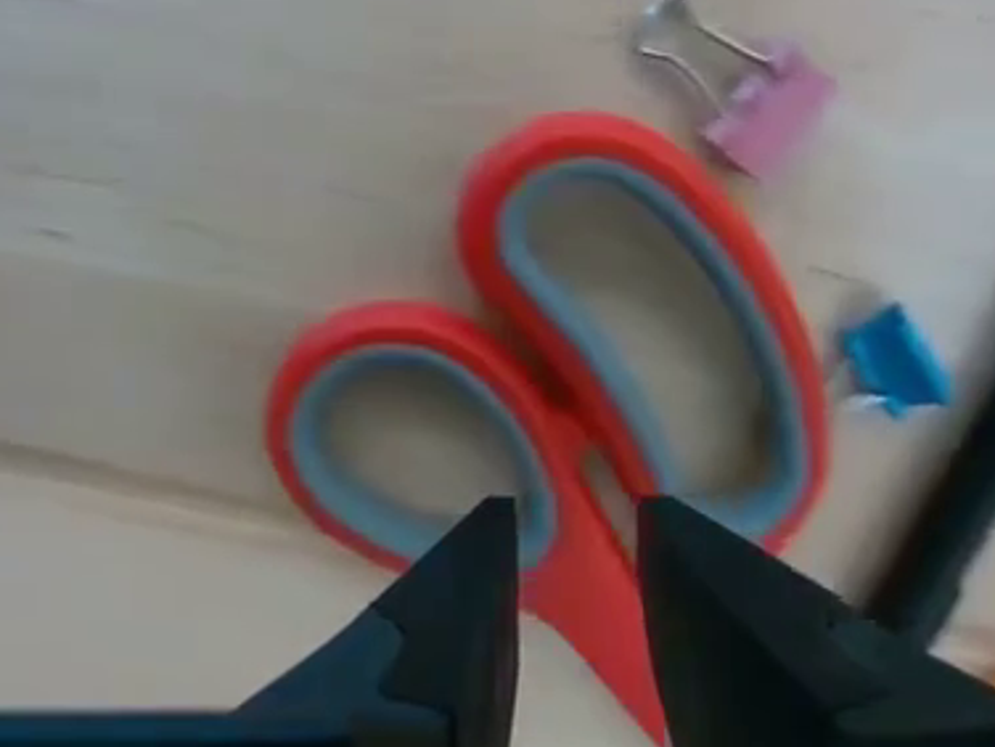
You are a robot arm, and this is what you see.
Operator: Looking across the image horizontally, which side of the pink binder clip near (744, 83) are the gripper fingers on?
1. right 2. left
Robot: 2
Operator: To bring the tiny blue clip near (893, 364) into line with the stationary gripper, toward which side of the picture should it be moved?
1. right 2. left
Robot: 2
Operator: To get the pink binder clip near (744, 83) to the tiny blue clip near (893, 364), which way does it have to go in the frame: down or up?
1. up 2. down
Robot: 2
